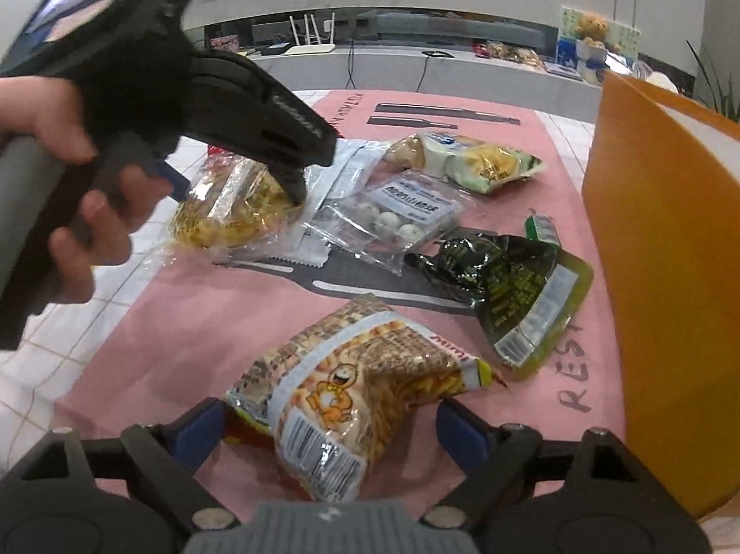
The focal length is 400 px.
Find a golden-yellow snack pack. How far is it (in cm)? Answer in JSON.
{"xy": [335, 394], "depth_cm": 11.5}
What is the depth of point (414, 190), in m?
0.252
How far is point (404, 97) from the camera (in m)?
0.467
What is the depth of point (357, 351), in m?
0.124
